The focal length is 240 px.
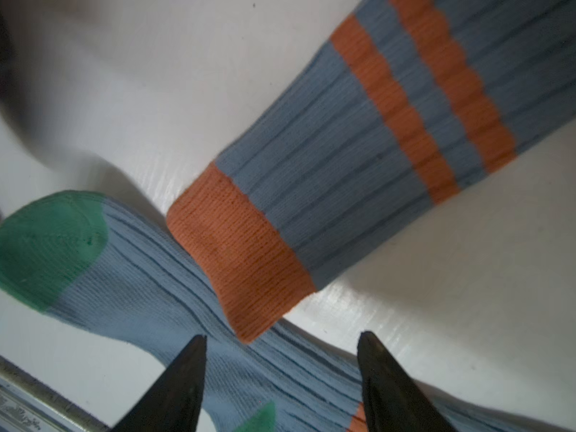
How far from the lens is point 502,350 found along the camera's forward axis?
0.119 metres

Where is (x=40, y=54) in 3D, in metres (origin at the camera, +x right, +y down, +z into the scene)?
(-0.112, -0.068, 0.101)

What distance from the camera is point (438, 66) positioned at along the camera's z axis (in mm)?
88

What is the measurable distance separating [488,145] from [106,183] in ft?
0.544

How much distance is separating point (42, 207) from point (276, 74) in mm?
119

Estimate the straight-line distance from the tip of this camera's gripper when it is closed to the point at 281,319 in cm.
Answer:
3.2

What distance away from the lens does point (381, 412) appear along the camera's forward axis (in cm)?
8.2

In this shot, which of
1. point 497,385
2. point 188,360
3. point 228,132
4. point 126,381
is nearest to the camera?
point 188,360

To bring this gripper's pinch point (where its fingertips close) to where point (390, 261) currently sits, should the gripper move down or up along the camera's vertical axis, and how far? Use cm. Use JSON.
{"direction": "up", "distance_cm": 3.1}

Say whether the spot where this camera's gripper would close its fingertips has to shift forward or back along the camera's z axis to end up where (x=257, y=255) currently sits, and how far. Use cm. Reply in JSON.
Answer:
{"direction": "forward", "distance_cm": 2.1}

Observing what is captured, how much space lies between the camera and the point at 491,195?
0.333 ft

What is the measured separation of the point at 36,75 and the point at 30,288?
0.093m

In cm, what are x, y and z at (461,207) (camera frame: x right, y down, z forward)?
(7.1, -0.3, 10.4)

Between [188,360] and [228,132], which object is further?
[228,132]

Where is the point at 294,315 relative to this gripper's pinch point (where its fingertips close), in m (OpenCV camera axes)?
(0.008, -0.002, 0.031)

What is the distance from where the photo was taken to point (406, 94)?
0.299 ft

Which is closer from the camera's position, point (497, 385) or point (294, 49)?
point (294, 49)

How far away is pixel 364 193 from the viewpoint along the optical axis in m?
0.104

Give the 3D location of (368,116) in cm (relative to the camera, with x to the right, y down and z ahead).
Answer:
(3.1, -3.6, 9.5)

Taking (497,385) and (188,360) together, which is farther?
(497,385)

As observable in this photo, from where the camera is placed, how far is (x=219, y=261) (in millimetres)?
120

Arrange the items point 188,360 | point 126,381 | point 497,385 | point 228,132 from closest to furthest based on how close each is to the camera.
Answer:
point 188,360 → point 228,132 → point 497,385 → point 126,381

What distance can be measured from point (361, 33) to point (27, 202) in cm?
17.8

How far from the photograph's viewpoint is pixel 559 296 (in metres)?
0.110

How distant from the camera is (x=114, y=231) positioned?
4.73 inches

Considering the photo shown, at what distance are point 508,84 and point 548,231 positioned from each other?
2.26 inches
